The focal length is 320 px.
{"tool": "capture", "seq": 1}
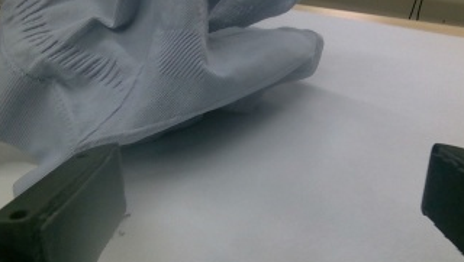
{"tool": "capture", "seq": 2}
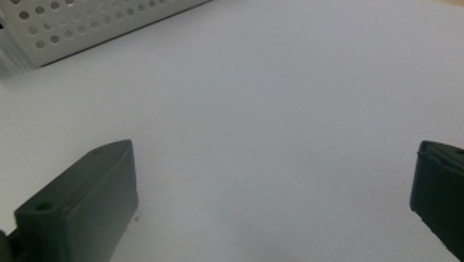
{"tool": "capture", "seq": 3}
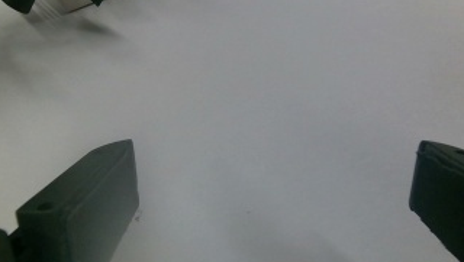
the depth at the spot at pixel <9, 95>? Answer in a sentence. From the viewpoint of this photo, the spot at pixel <9, 95> is 25.8 cm away.
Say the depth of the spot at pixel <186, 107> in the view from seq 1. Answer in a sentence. The spot at pixel <186, 107> in the view from seq 1 is at a depth of 18.4 cm.
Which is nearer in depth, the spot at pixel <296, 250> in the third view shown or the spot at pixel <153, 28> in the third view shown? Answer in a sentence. In the depth comparison of the spot at pixel <296, 250> in the third view shown and the spot at pixel <153, 28> in the third view shown, the closer one is the spot at pixel <296, 250> in the third view shown.
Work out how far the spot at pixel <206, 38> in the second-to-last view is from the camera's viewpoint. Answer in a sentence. The spot at pixel <206, 38> in the second-to-last view is at a depth of 35.3 cm.
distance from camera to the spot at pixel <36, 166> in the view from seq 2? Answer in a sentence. Measured from the camera, the spot at pixel <36, 166> in the view from seq 2 is 22.7 cm away.
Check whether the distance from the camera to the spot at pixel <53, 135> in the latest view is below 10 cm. No
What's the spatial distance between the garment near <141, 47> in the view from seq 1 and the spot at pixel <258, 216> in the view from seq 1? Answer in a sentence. The direct distance between the garment near <141, 47> in the view from seq 1 and the spot at pixel <258, 216> in the view from seq 1 works out to 12.4 cm.
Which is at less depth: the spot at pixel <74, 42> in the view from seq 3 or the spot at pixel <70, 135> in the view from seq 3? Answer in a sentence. Of the spot at pixel <74, 42> in the view from seq 3 and the spot at pixel <70, 135> in the view from seq 3, the camera is closer to the spot at pixel <70, 135> in the view from seq 3.
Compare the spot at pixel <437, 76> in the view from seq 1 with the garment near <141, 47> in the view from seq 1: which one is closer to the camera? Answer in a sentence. The spot at pixel <437, 76> in the view from seq 1 and the garment near <141, 47> in the view from seq 1 differ in depth, and the closer of them is the garment near <141, 47> in the view from seq 1.
